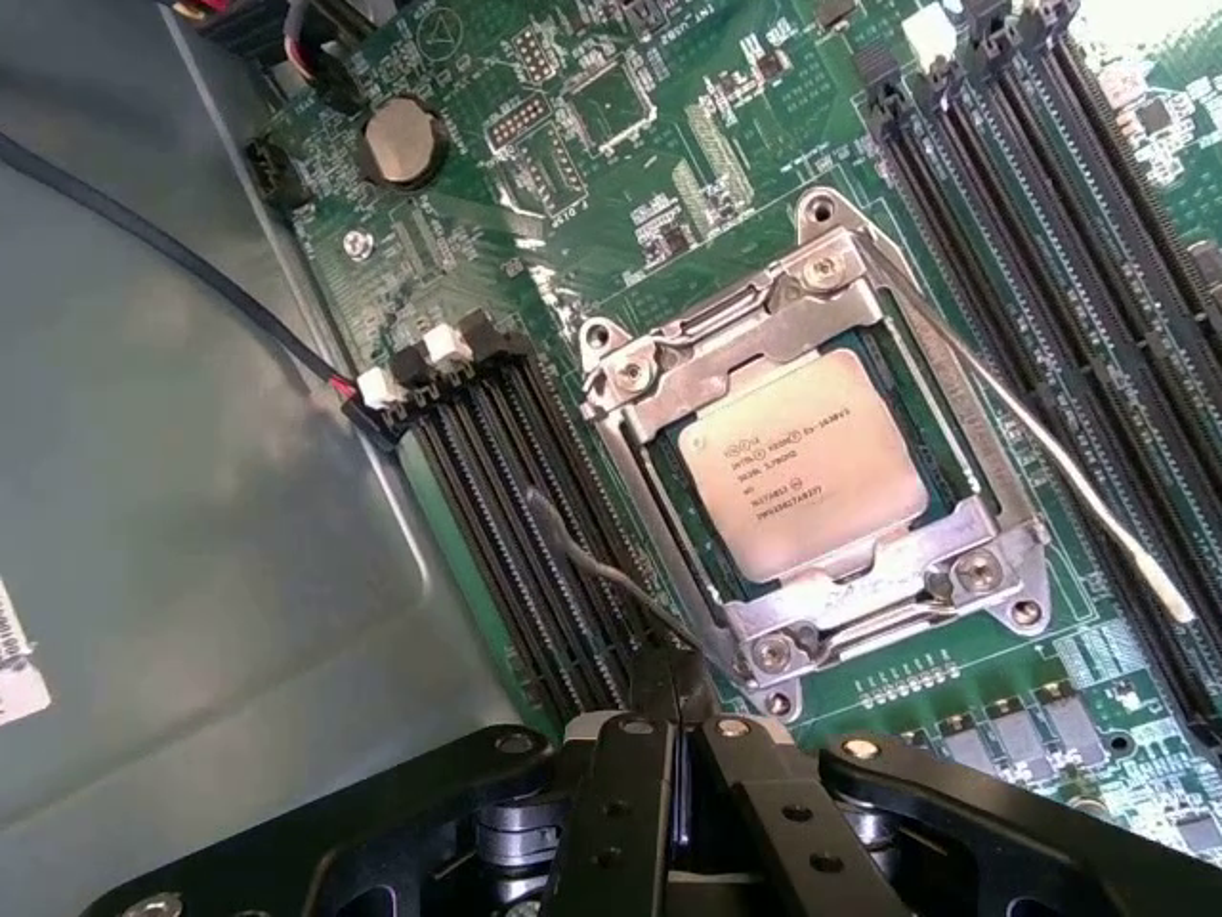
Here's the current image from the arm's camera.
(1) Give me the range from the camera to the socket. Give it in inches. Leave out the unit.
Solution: 6.7
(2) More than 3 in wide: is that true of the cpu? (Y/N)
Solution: N.
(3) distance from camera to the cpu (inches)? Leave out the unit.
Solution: 6.2
